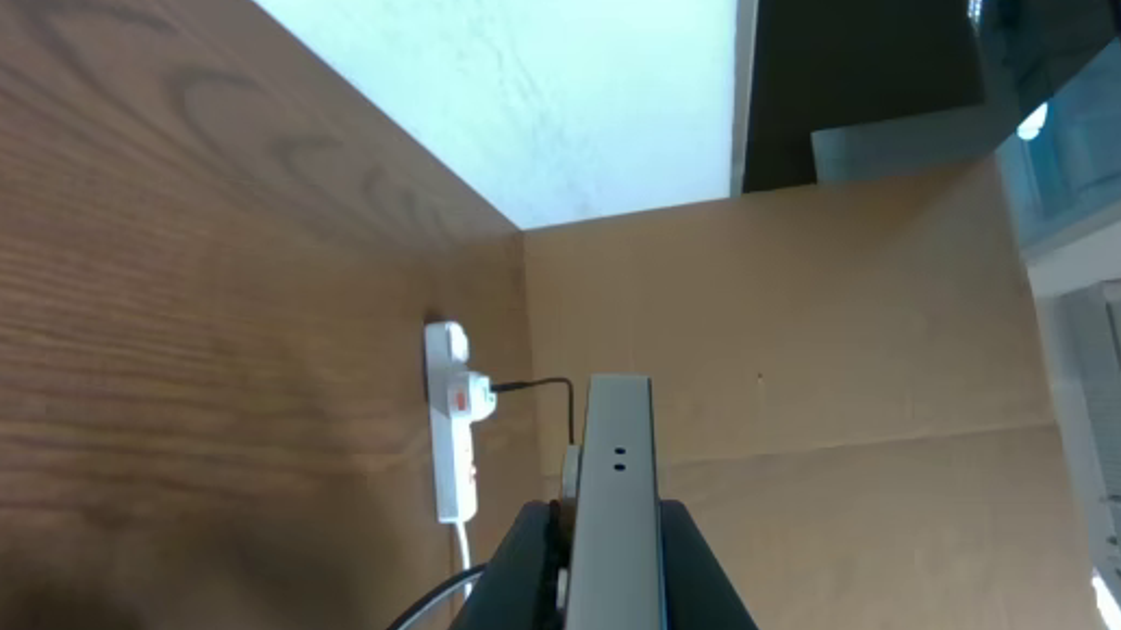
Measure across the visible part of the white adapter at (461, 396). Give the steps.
True size: about 20.6 cm
Edge pixels: (455, 323), (471, 518)
Apparent size = sqrt((471 - 455)^2 + (518 - 323)^2) = 196 px
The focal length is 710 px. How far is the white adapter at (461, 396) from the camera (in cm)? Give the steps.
Distance = focal length * true size / apparent size = 710 * 20.6 / 196 = 74.6 cm
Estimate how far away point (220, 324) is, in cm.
43.7
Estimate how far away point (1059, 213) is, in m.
2.931
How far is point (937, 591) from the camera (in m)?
0.985
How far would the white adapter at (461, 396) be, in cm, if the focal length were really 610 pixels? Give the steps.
Distance = focal length * true size / apparent size = 610 * 20.6 / 196 = 64.1 cm
